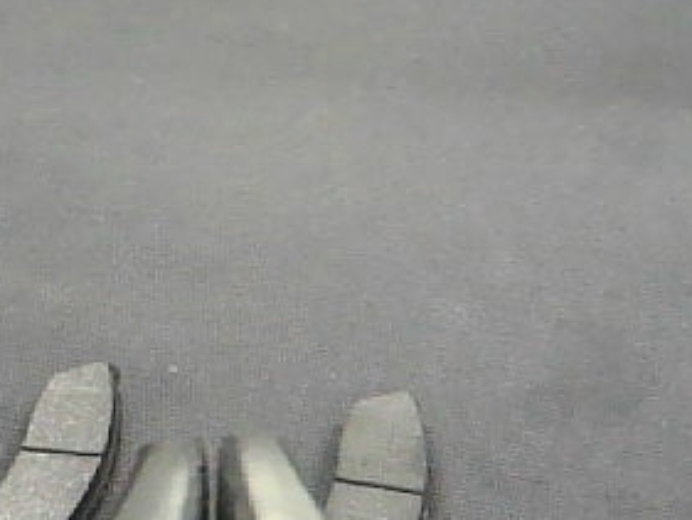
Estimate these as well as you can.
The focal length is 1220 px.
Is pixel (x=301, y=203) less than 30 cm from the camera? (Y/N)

N.

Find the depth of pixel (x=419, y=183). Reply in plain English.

It's 60 cm away.

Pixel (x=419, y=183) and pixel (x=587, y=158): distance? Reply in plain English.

It's about 9 cm.

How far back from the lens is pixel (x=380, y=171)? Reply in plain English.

Somewhere near 61 cm.

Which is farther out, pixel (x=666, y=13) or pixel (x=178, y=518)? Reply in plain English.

That's pixel (x=666, y=13).

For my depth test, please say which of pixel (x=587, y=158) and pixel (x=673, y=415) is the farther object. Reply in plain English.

Pixel (x=587, y=158) is further.

